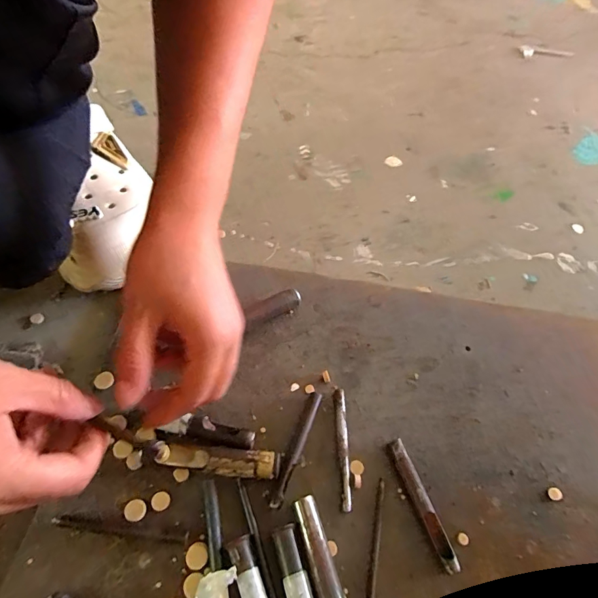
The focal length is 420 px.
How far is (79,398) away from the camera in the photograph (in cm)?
23.4

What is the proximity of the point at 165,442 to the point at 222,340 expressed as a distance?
10.1 cm

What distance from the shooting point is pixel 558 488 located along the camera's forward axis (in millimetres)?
303

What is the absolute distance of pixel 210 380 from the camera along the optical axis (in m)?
0.250

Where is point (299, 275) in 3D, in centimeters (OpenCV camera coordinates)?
(0.0, -2.2, 40.0)

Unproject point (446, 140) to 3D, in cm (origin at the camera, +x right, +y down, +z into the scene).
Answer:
(19.0, -20.4, 53.9)

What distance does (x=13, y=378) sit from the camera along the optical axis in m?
0.210

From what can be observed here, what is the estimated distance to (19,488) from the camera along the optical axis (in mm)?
188

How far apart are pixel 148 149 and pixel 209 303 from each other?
0.372 meters

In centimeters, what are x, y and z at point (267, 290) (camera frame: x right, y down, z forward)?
(-2.8, -0.8, 37.7)

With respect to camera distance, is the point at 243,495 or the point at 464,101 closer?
the point at 243,495

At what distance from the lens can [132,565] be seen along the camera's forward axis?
26.0 cm

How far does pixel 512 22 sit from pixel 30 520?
954mm

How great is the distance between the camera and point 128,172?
38.3cm

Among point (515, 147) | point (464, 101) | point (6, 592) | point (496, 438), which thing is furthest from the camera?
point (464, 101)

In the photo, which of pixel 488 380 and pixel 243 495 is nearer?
pixel 243 495

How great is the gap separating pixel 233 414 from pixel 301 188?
0.267m

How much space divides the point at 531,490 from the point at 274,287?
0.253m

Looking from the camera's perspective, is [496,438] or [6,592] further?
[496,438]

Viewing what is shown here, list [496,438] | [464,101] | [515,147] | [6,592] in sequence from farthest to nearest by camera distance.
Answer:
[464,101] > [515,147] > [496,438] > [6,592]

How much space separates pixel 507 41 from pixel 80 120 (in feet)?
2.280

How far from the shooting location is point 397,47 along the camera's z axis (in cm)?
66.2

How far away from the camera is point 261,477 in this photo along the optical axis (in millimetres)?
283
